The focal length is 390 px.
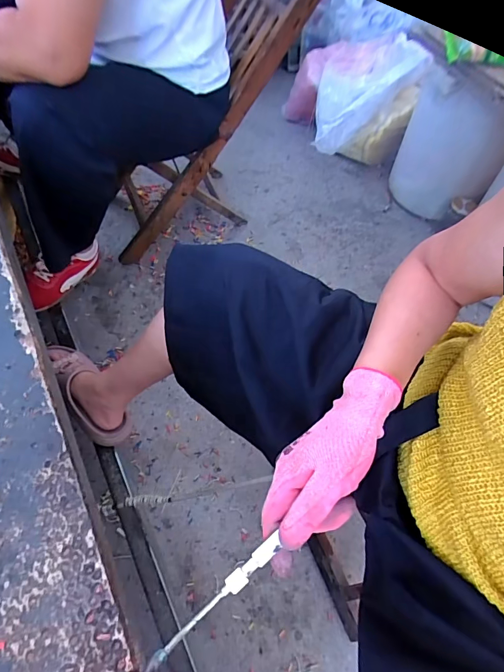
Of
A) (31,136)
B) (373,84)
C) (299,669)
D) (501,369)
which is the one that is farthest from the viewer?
(373,84)

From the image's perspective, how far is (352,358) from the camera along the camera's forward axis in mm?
476

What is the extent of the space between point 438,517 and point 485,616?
0.258 feet

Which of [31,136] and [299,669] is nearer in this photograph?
[31,136]

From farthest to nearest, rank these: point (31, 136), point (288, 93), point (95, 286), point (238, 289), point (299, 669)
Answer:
point (288, 93) → point (95, 286) → point (299, 669) → point (31, 136) → point (238, 289)

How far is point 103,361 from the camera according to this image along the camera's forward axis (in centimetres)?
99.7

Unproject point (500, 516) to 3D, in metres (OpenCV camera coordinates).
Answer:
(0.190, 0.139, 0.298)

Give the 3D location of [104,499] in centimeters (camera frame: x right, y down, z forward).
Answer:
(-31.6, 35.0, 83.3)

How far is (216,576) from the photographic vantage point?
0.778 meters

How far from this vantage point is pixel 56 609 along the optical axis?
11.72 inches

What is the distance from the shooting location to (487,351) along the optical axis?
298mm

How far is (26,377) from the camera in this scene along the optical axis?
39.3 cm

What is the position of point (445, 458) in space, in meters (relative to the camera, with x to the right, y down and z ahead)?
(0.177, 0.112, 0.357)

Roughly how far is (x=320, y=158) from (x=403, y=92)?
0.327m

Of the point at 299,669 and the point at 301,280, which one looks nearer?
the point at 301,280

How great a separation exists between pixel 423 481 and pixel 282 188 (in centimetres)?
118.8

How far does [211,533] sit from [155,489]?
154 millimetres

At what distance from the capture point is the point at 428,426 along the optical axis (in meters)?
0.389

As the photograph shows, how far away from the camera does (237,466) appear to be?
895mm

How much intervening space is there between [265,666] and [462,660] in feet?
1.795

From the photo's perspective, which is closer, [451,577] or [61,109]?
[451,577]

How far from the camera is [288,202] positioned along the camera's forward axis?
133.9 cm

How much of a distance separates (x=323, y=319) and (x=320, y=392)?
90 mm
